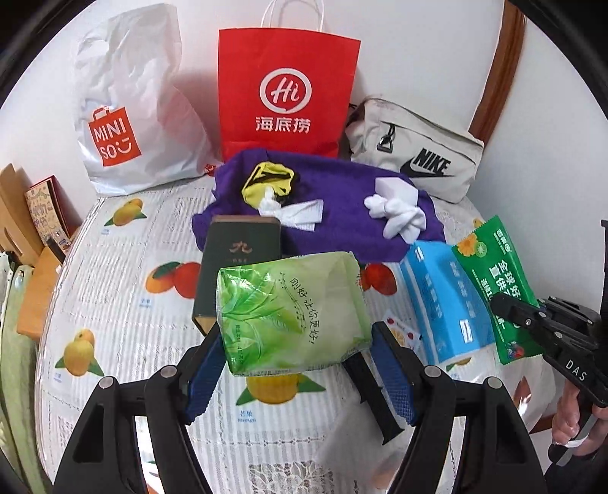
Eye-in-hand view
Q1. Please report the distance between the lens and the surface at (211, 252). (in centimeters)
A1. 21.4 cm.

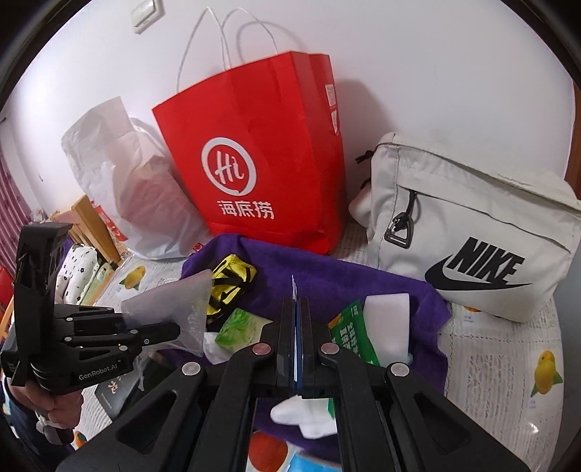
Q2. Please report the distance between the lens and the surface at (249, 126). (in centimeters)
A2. 20.9 cm.

